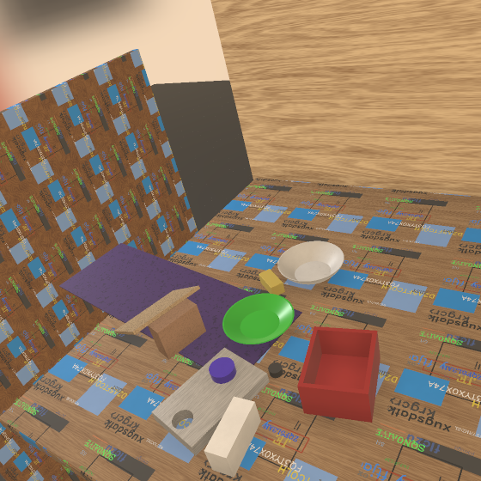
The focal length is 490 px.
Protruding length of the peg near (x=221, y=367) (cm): 1.6
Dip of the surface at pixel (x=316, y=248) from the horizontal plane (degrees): 49
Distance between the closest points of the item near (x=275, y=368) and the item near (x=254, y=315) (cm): 4.4
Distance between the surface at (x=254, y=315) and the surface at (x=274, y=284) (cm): 8.0
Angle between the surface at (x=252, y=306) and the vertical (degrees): 59
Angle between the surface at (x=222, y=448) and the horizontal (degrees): 0
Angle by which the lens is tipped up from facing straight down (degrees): 58
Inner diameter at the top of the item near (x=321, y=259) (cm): 13.9
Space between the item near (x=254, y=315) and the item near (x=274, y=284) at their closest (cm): 1.4
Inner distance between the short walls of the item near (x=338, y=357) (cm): 11.3
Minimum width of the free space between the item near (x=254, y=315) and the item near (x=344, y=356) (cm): 6.9
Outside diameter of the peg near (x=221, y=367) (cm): 4.6
